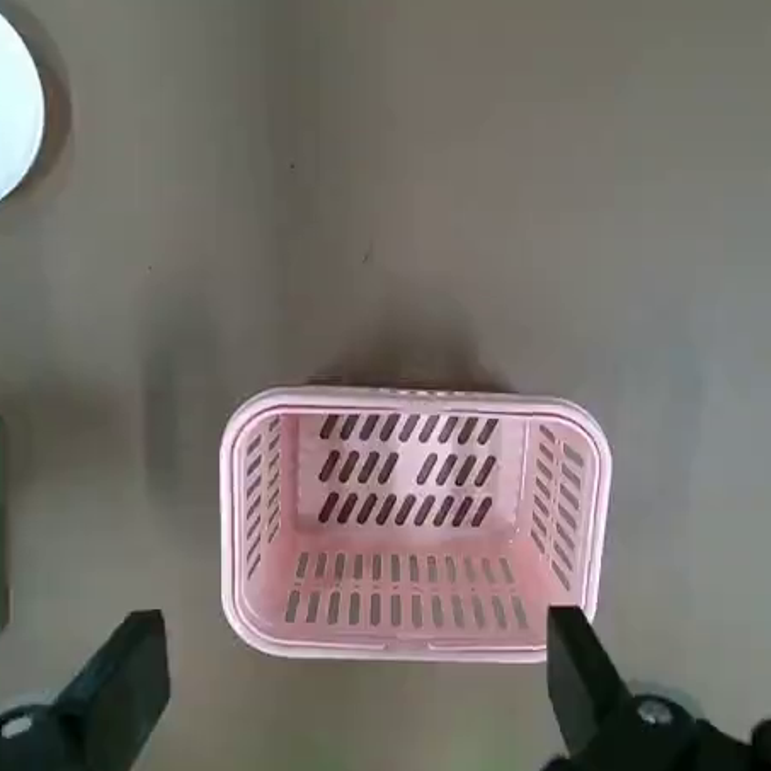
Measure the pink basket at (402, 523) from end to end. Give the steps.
Real size ~ 27.4 cm
Opposite edges: (223, 520), (603, 529)
Apparent size = sqrt((603 - 223)**2 + (529 - 520)**2) = 380 px
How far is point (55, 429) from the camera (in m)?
0.611
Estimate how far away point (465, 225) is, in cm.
57.8
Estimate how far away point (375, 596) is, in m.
0.549
